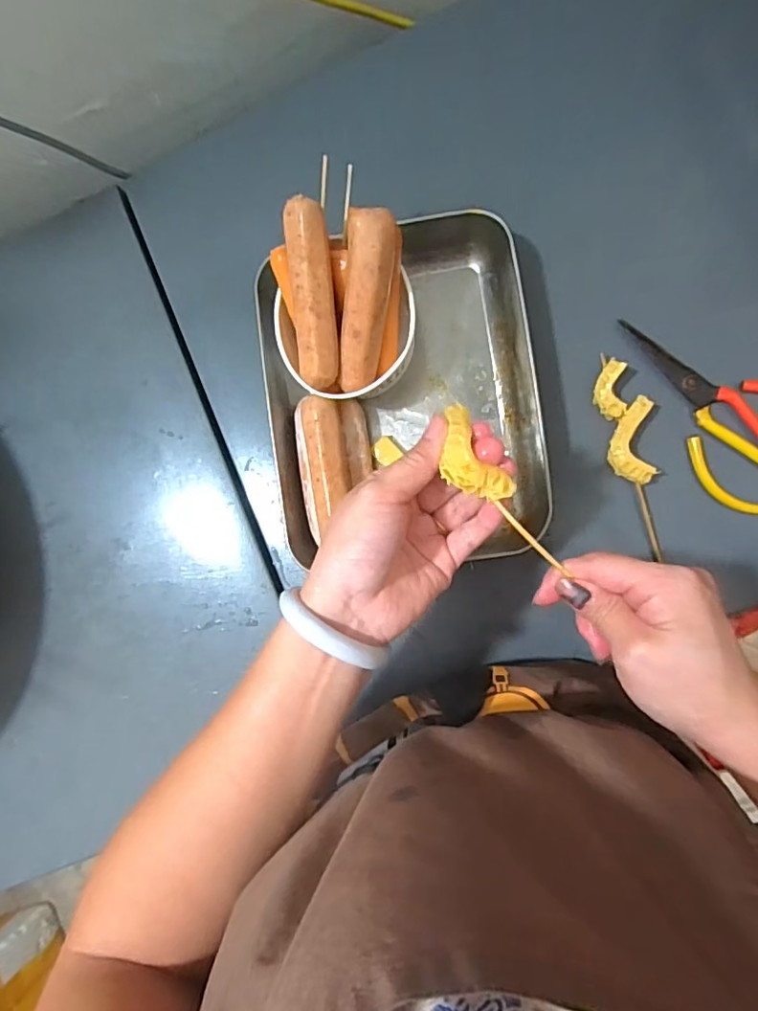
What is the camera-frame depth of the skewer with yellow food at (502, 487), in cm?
30.6
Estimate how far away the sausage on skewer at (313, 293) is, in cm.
38.6
